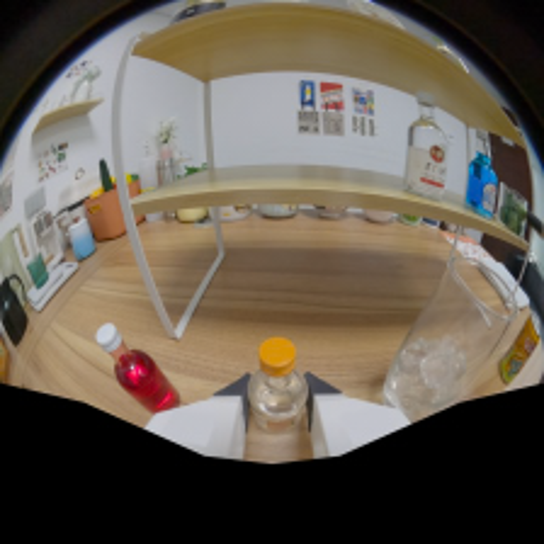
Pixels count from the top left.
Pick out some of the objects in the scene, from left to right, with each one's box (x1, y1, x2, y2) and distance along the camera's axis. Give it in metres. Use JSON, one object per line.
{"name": "terracotta pot", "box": [85, 182, 141, 240], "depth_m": 0.447}
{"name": "red bottle with white cap", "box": [97, 323, 180, 413], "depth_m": 0.113}
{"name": "green cup", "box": [398, 214, 423, 226], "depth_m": 0.527}
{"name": "clear liquor bottle", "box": [406, 92, 449, 199], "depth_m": 0.109}

